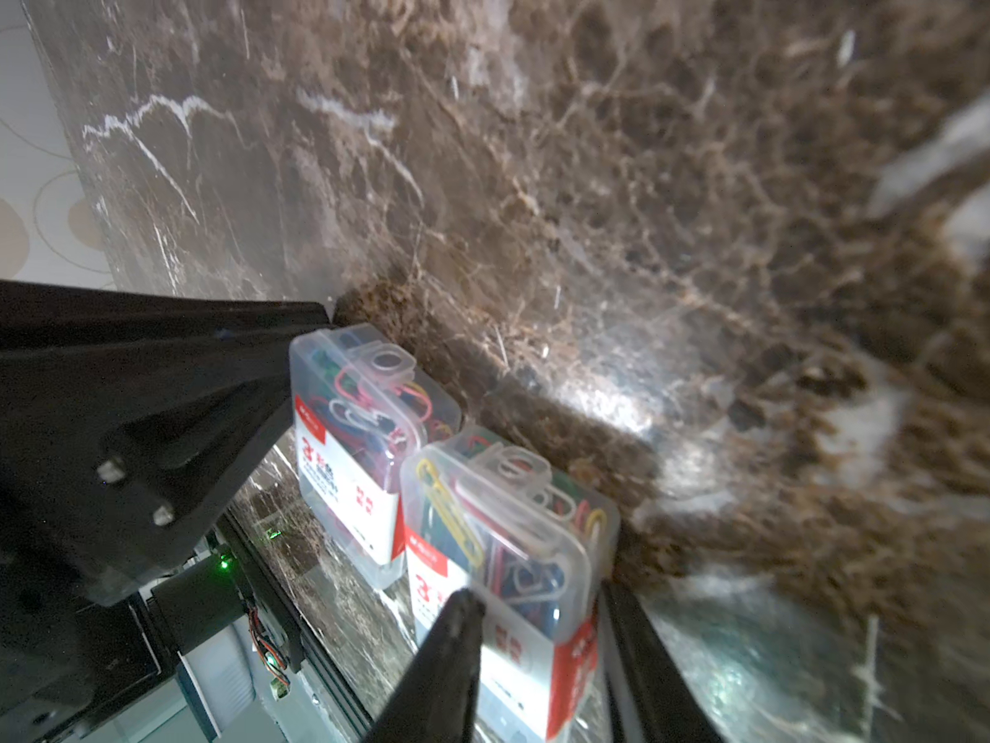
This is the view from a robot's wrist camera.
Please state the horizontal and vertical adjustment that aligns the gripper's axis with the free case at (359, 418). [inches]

Left: 1.9 inches and up: 1.1 inches

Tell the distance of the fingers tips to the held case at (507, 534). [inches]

0.8 inches

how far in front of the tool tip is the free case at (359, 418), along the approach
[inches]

1.2 inches

